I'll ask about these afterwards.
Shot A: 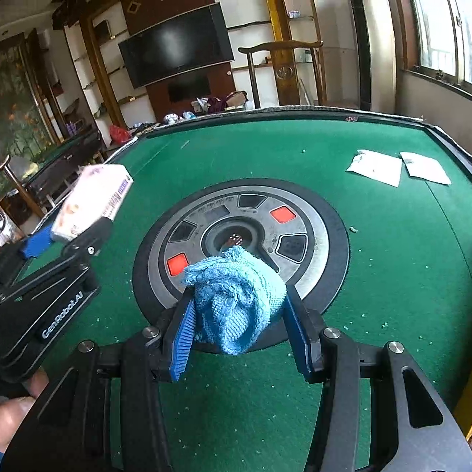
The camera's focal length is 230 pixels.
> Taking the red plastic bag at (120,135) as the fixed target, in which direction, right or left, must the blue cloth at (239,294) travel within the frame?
left
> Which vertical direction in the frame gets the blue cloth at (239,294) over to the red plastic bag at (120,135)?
up
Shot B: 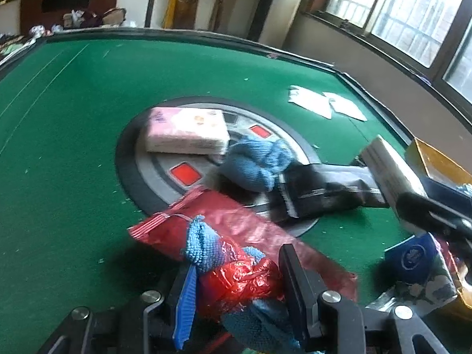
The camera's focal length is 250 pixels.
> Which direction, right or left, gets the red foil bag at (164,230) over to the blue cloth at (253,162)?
right
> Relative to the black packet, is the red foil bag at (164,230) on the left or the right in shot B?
left
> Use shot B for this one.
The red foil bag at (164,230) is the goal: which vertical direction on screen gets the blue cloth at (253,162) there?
down
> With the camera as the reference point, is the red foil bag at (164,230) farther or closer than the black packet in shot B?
closer
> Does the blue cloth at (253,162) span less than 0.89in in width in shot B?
No
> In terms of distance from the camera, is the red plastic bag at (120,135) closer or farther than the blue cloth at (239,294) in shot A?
farther
